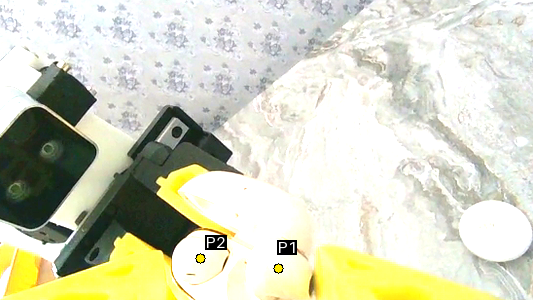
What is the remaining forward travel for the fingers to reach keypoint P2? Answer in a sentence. Keypoint P2 is 0.016 meters ahead.
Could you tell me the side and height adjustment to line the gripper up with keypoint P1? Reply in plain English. 0.010 meters to the right and 0.002 meters down, then it's aligned.
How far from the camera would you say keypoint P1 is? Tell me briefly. Maybe 0.095 meters.
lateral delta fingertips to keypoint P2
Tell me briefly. 0.011 meters to the left or so.
